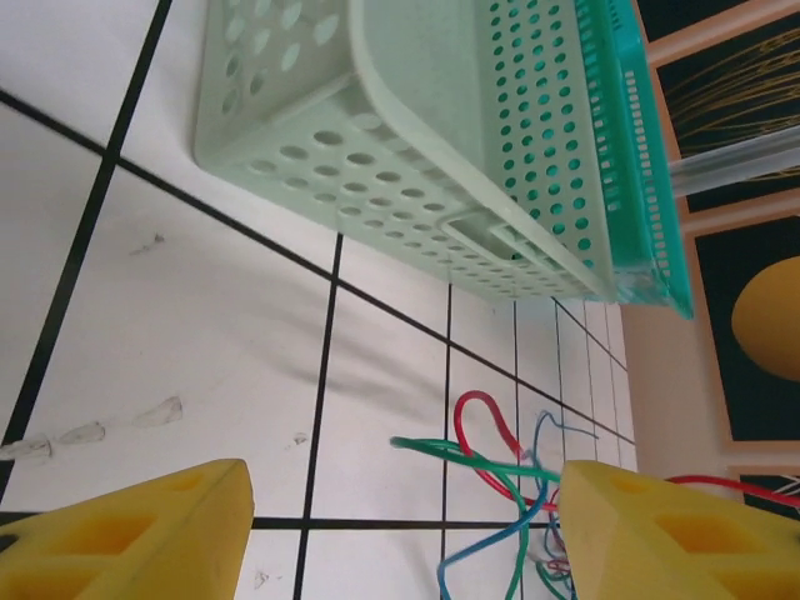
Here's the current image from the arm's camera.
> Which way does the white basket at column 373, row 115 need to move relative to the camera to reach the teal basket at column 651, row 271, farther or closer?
farther
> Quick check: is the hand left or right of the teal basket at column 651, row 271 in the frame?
left
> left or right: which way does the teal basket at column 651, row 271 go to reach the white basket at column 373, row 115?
left
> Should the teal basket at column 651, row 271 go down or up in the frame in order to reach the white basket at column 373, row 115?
up
